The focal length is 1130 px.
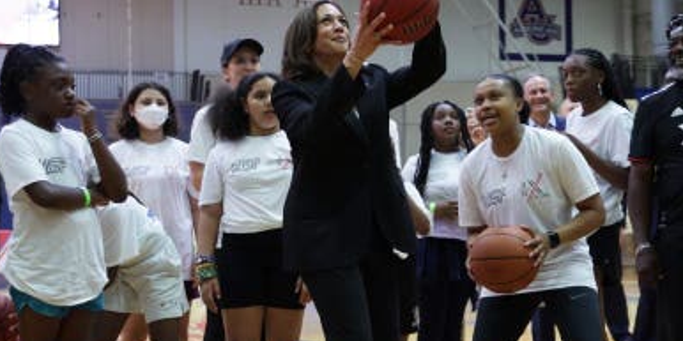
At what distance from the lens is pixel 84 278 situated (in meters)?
4.27

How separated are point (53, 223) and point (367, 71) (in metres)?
1.34

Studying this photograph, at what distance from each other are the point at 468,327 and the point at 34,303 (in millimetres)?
8226

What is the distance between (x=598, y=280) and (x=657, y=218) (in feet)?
4.09

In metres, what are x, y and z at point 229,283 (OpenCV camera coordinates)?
(-0.52, 0.52, 5.25)

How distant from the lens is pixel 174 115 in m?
6.48

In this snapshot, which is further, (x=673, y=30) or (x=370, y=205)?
(x=673, y=30)

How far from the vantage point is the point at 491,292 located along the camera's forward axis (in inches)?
189

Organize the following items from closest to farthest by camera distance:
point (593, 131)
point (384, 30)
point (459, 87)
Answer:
1. point (384, 30)
2. point (593, 131)
3. point (459, 87)

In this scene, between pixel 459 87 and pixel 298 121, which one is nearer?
pixel 298 121

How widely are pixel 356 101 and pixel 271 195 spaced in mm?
1789

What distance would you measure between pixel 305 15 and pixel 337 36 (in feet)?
0.47

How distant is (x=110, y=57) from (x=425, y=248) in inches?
810

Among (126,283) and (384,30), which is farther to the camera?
(126,283)

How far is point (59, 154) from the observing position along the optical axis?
441 cm

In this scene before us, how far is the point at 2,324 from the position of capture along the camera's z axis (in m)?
4.64

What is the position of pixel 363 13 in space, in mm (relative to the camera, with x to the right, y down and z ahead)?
(70, -493, 3560)

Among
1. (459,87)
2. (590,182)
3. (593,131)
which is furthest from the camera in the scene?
(459,87)

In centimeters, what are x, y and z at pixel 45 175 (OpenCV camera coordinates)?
(-111, 2, 429)

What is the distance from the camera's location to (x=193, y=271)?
6374 mm

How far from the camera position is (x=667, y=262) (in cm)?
493

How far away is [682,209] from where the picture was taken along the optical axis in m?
4.87

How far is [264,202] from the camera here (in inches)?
209
